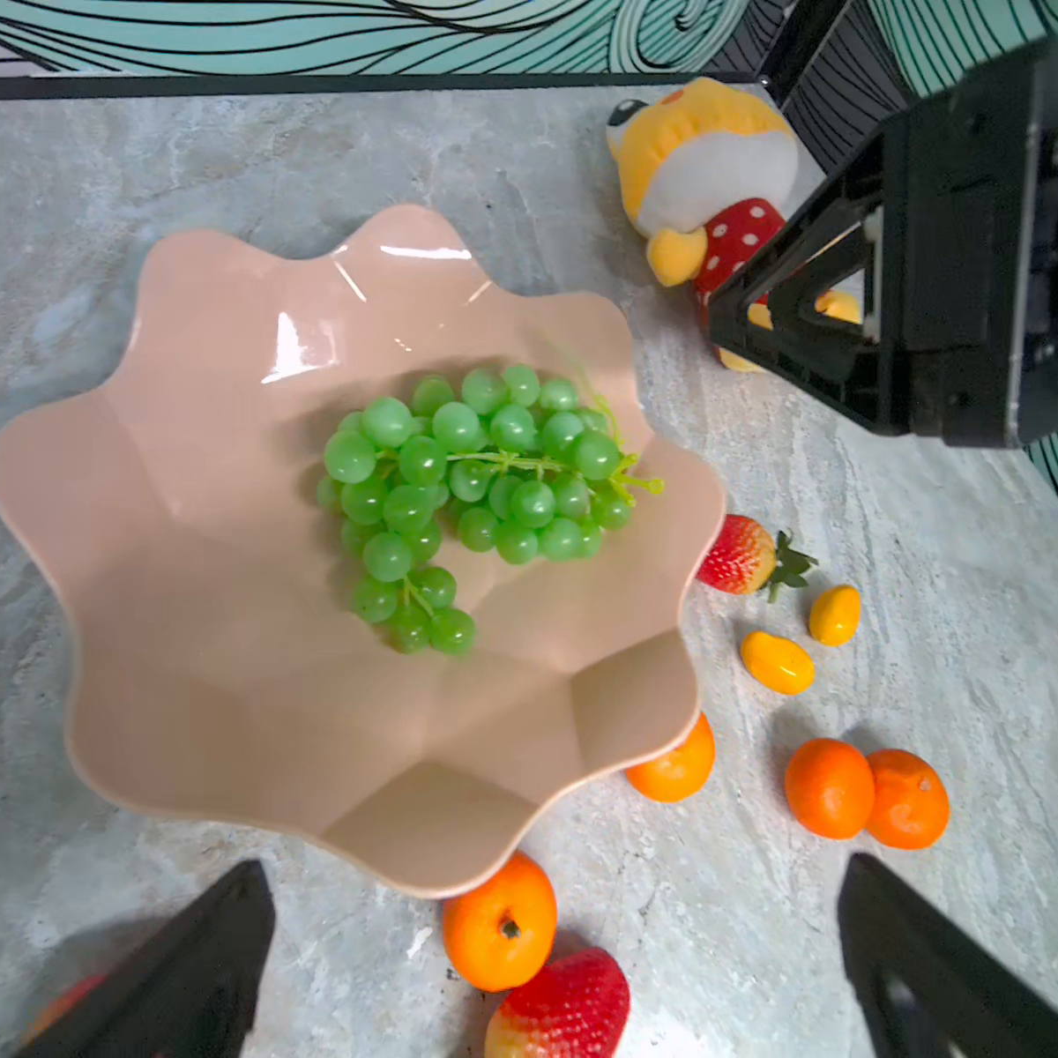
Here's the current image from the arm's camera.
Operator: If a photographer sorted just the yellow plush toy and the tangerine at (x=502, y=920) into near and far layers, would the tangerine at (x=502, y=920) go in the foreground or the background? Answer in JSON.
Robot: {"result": "the foreground"}
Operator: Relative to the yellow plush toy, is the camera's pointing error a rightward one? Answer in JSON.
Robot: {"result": "no"}
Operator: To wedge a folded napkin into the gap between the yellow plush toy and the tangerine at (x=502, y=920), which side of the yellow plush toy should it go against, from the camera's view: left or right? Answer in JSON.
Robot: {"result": "left"}
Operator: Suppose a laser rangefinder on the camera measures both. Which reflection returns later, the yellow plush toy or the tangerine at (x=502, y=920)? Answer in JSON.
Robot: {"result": "the yellow plush toy"}
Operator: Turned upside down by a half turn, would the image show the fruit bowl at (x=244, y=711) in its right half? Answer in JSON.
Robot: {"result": "yes"}
